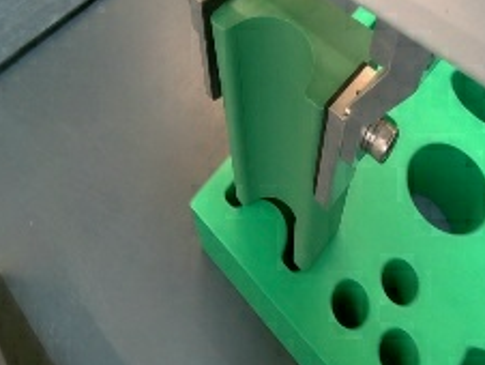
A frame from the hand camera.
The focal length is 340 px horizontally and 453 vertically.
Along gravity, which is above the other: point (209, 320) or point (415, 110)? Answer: Point (415, 110) is higher.
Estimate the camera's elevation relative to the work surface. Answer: It's 23.5 centimetres up.
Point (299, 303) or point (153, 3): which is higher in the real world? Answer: It's point (299, 303).
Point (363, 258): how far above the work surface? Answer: It's 4.9 centimetres up.
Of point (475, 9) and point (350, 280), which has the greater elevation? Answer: It's point (475, 9).
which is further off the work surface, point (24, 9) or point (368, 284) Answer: Point (368, 284) is higher.
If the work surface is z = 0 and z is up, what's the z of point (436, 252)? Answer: It's 4.9 centimetres up.
